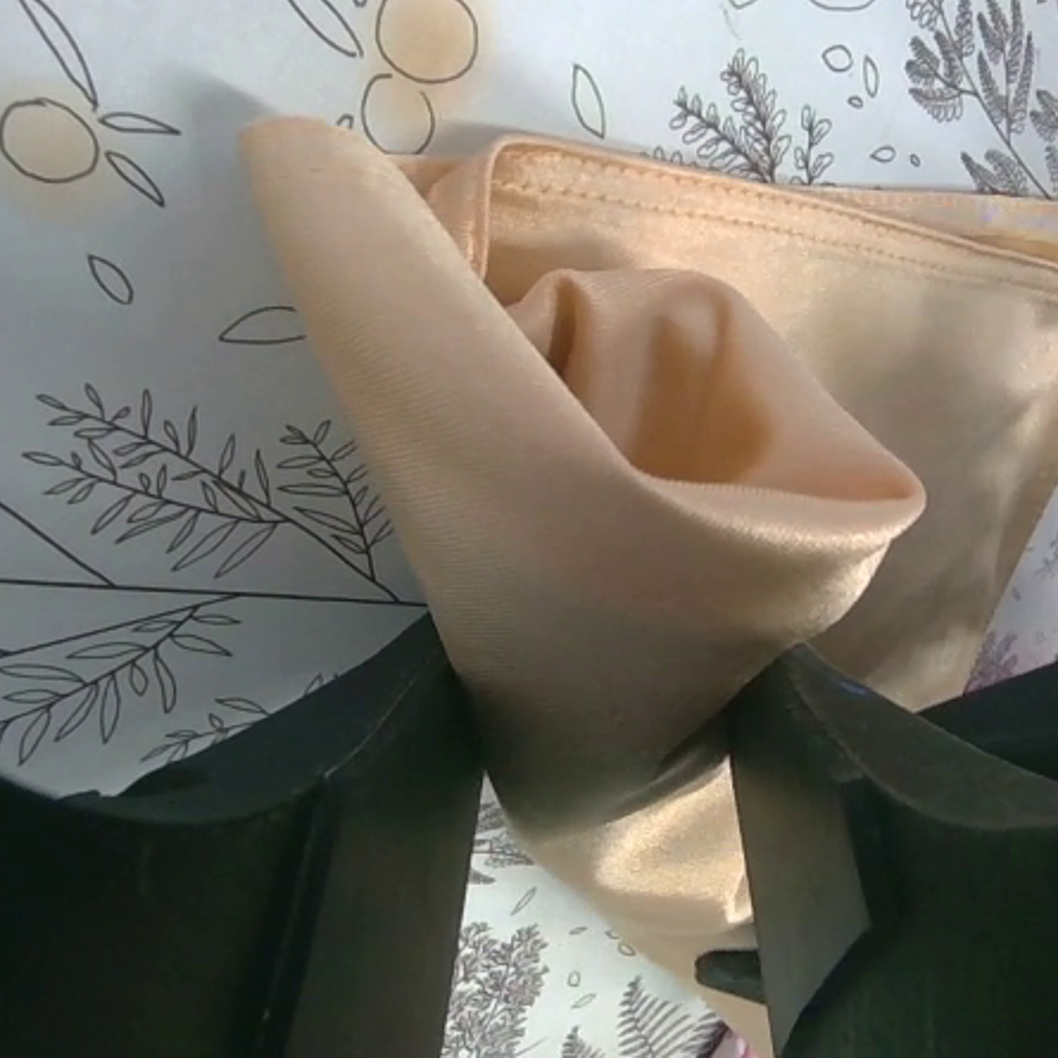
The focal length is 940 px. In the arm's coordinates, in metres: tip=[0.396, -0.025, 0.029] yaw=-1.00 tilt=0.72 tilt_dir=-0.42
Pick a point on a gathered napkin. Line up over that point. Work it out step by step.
Gathered napkin: at (690, 426)
Going straight down, the gripper lands at: (557, 571)
Offset right in the image ≈ 0.009 m
Offset up in the image ≈ 0.032 m
Image right, in the arm's axes = (cos(yaw), sin(yaw)) = (cos(-1.00), sin(-1.00)) = (0.540, -0.841)
Image up, in the arm's axes = (-sin(yaw), cos(yaw)) = (0.841, 0.540)
Move = offset right × image right + offset up × image up = 0.009 × (0.540, -0.841) + 0.032 × (0.841, 0.540) = (0.032, 0.010) m
New position = tip + move = (0.396, -0.025) + (0.032, 0.010) = (0.428, -0.015) m
Length of the move = √(0.032² + 0.010²) = 0.034 m
Already lined up (within 0.02 m)? 0.034 ≥ 0.02, so no
